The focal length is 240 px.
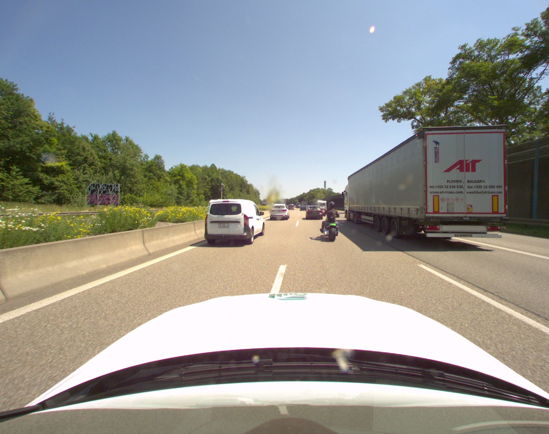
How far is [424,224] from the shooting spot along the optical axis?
886cm

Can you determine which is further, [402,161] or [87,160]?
[87,160]

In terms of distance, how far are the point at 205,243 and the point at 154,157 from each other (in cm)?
6901

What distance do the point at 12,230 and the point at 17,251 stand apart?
726mm

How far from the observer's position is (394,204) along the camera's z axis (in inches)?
401

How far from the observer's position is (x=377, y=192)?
12.8 m

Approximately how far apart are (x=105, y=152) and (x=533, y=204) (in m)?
66.2

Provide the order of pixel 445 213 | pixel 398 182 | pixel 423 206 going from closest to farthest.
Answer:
pixel 445 213 → pixel 423 206 → pixel 398 182

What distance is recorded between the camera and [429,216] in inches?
290

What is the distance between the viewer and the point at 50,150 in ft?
115

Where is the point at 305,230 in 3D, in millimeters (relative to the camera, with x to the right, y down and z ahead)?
(1903, 792, 14097)

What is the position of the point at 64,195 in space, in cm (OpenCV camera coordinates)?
(-3183, -329, 3759)

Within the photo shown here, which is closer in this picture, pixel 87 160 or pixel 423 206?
pixel 423 206

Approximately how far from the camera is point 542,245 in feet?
26.7

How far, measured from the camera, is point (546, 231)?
10.6 m

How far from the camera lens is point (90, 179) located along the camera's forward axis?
124 ft

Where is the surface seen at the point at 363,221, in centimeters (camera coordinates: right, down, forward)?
(680, 34, 1785)

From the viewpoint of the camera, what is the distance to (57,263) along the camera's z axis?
16.7 ft

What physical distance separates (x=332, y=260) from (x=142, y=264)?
5.09m

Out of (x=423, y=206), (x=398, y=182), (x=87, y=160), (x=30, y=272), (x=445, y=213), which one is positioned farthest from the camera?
(x=87, y=160)

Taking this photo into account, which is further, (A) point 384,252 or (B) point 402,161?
(B) point 402,161

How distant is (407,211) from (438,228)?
164cm

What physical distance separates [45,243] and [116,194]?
108 ft
